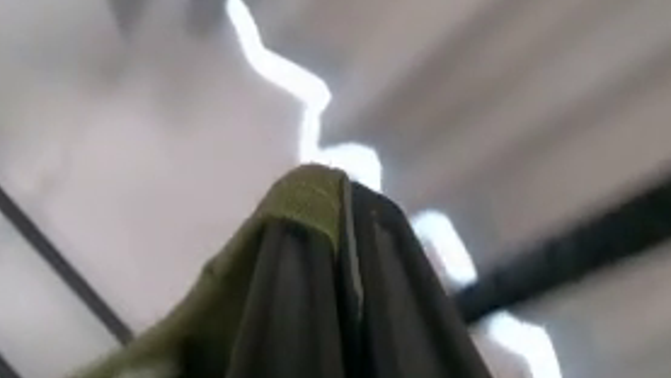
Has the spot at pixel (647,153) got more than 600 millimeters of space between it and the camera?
yes
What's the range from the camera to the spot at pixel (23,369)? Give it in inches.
34.5 inches from the camera.
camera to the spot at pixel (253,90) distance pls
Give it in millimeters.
It's about 1267 millimeters away.
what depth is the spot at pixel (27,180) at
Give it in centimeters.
97.6 centimeters or so.
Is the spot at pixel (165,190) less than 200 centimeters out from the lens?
yes
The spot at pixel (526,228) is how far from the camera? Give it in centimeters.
124.5 centimeters or so.
